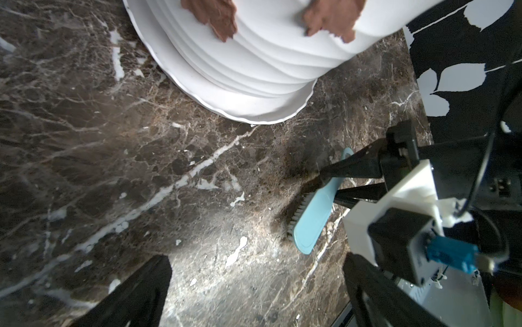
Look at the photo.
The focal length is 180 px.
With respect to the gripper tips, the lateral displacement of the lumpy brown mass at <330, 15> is 3.6 centimetres to the right.
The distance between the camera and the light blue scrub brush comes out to 19.4 centimetres.
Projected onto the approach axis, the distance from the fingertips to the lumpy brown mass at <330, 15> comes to 4.7 centimetres.
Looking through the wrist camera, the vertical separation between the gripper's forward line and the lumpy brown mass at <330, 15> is 10.6 centimetres up.
